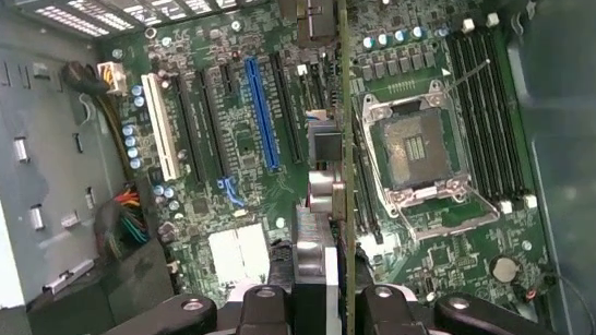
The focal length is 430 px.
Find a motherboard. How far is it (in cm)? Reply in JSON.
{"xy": [221, 97], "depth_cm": 35.1}
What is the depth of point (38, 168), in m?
0.24
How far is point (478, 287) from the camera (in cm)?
35.4
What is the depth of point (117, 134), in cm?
34.7
